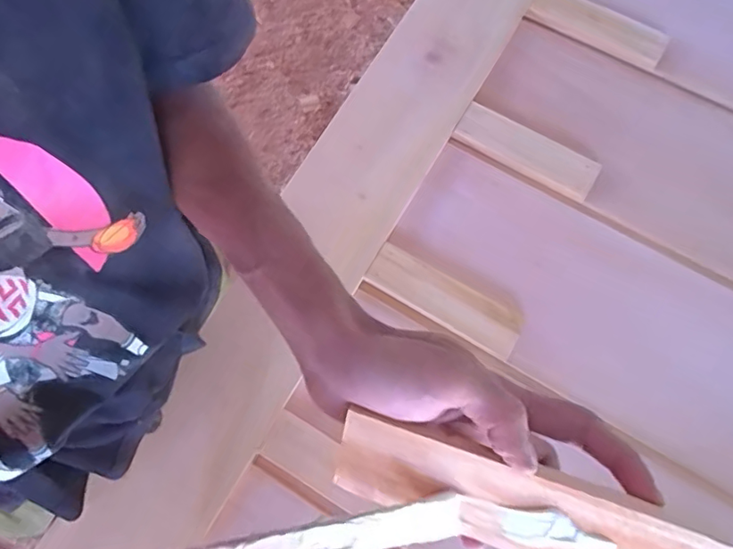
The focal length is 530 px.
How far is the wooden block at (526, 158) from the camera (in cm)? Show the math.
Edge pixels: (460, 119), (593, 186)
Actual span: about 18.3 cm
Span in pixels = sqrt((593 - 460)^2 + (186 - 119)^2) = 149 px
Depth = focal length * actual span / span in pixels = 530 * 18.3 / 149 = 65.1 cm
